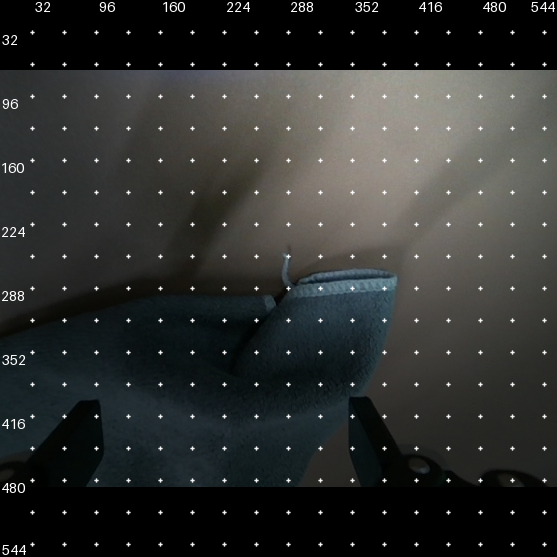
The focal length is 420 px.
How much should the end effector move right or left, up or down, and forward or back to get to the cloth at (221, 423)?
Left: 3 mm / down: 11 mm / forward: 4 mm
